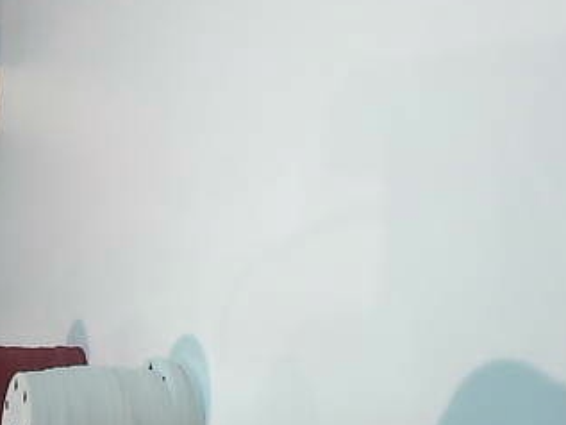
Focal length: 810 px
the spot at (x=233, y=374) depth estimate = 24 centimetres
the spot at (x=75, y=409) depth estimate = 23 centimetres
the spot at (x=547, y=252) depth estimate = 14 centimetres
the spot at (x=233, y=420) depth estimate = 24 centimetres
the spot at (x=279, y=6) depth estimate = 24 centimetres
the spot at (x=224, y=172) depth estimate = 26 centimetres
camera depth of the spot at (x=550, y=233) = 14 centimetres
